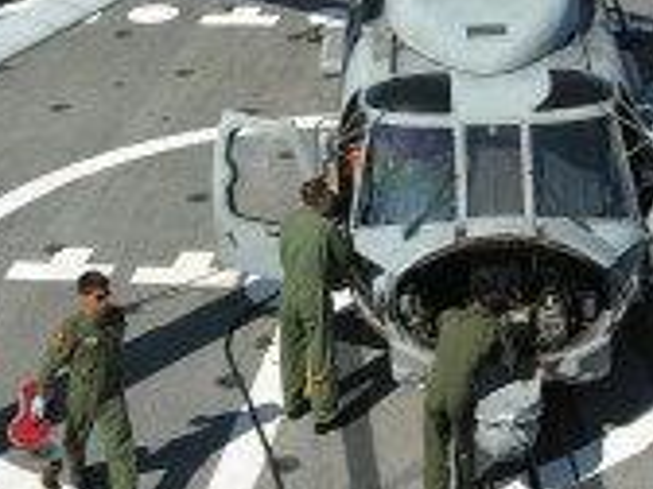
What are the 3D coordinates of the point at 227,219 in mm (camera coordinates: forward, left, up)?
(14431, 824, 216)

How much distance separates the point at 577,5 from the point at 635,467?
13.8 feet

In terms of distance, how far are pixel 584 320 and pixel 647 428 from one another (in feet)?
3.99

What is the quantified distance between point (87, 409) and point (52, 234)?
509cm

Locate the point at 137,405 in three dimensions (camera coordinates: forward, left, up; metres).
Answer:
(14.68, 1.59, -1.37)

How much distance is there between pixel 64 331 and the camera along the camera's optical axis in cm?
1252

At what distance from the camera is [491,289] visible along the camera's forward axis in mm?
13292

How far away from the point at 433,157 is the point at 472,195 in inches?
21.0

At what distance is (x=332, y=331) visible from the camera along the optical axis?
1410 cm

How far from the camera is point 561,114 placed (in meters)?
13.5

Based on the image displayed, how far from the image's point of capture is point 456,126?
13.4m

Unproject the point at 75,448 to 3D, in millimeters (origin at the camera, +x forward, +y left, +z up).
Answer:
(13177, 1895, -1549)

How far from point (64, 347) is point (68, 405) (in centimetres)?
61

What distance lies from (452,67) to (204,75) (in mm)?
7184

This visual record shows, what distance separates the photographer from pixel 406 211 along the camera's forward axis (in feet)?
44.2

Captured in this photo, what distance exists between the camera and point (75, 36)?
22346 mm

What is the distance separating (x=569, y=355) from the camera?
12.8 metres

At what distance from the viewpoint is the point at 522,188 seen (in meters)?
13.2
